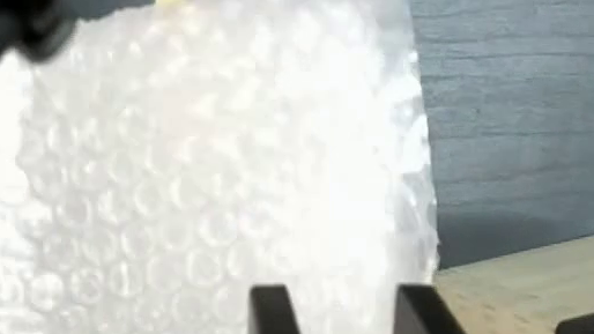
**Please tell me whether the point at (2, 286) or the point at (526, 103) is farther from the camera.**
point at (526, 103)

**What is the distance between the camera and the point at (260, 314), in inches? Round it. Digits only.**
6

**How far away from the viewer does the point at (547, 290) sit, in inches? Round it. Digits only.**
9

